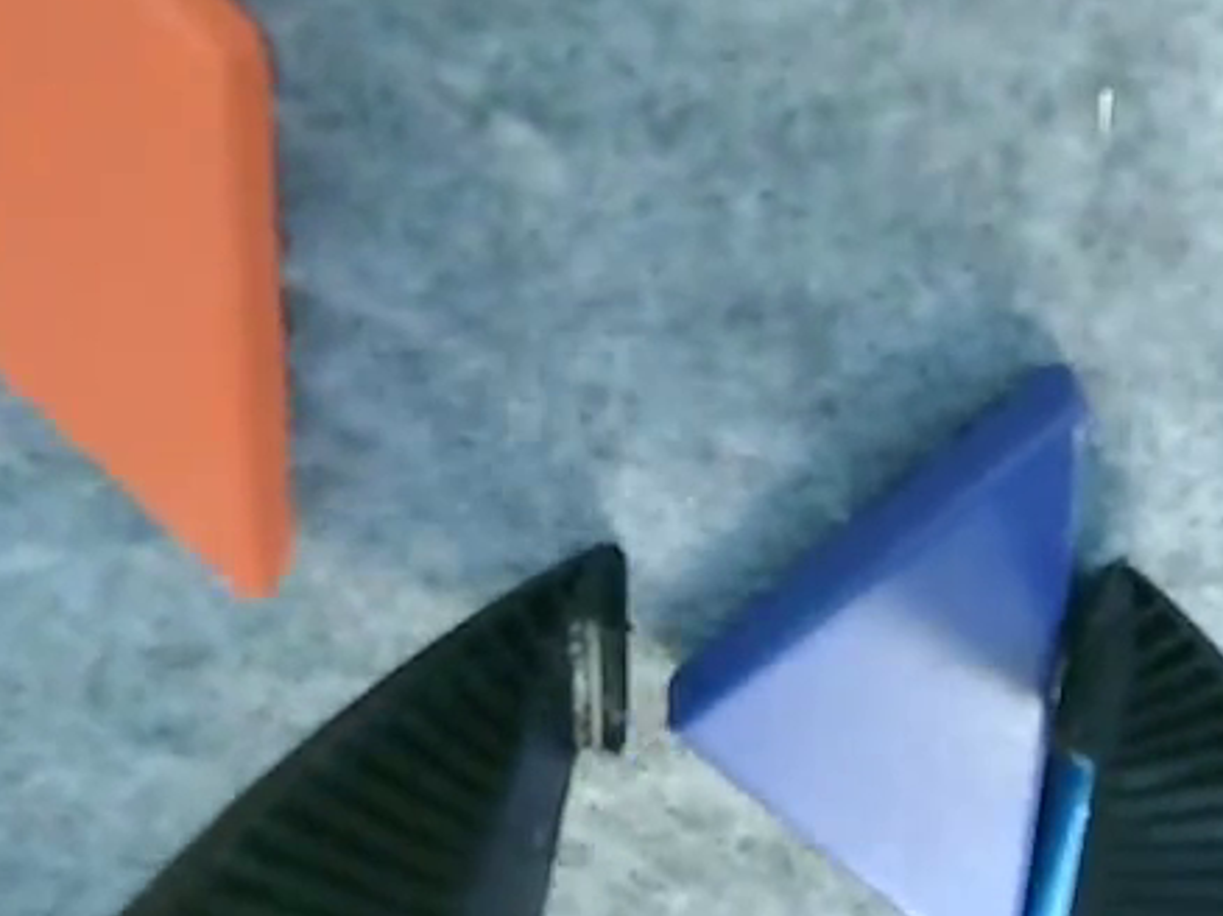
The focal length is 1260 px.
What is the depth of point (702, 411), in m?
0.111
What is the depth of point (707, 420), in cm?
11.1
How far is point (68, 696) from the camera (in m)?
0.126
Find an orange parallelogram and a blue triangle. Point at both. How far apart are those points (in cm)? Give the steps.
Orange parallelogram: pixel (82, 115), depth ≈ 9.1 cm
Blue triangle: pixel (906, 660), depth ≈ 11.0 cm
Gap in the image plane ≈ 7.6 cm
Depth gap = 11.0 − 9.1 = 1.9 cm
Total distance = √(gap in the image plane² + depth gap²) = √(7.6² + 1.9²) = 7.8 cm
